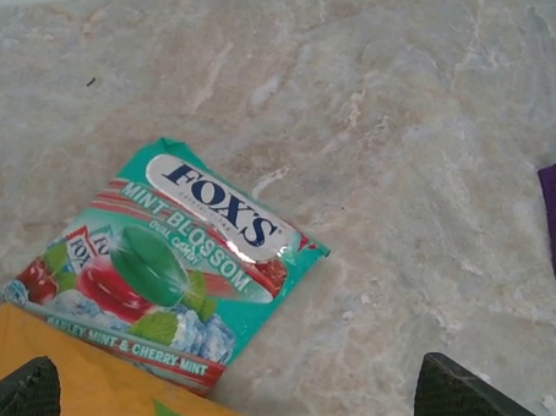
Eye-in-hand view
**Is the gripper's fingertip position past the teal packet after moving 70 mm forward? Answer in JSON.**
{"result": false}

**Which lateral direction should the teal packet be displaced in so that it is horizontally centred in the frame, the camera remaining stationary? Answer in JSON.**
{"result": "right"}

